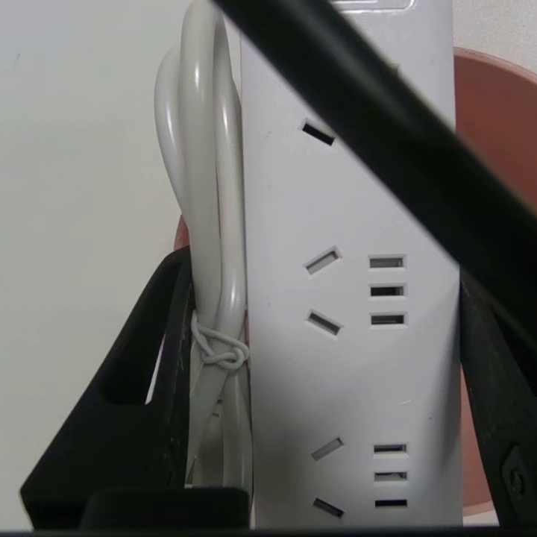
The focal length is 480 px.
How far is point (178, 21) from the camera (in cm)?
25.4
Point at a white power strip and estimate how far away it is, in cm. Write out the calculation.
Position in the image: (352, 274)
Edge pixels: (248, 286), (458, 281)
Size in pixels = sqrt((458 - 248)^2 + (286 - 281)^2) = 210 px
Real size ≈ 4.5 cm
Distance from the camera = focal length * real size / size in pixels = 480 * 4.5 / 210 = 10.3 cm
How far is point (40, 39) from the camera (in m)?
0.28
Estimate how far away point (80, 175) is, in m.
0.27
